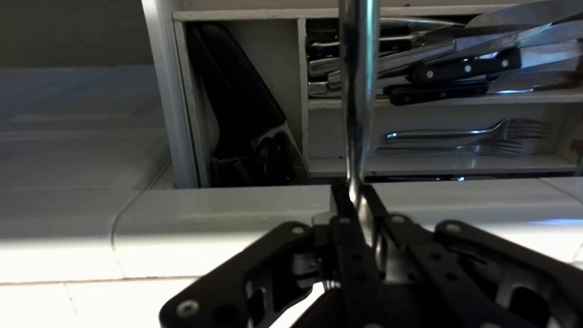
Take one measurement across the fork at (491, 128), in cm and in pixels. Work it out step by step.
True size ≈ 18.1 cm
Opposite edges: (388, 133), (551, 126)
Size in pixels = √((551 - 388)² + (133 - 126)²) = 163 px
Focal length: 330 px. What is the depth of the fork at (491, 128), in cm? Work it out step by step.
Depth = focal length × true size / size in pixels = 330 × 18.1 / 163 = 36.6 cm
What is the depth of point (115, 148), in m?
0.363
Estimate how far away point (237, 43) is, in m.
0.311
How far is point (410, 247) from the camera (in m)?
0.103
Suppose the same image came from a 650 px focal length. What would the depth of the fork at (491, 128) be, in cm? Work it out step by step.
Depth = focal length × true size / size in pixels = 650 × 18.1 / 163 = 72.2 cm
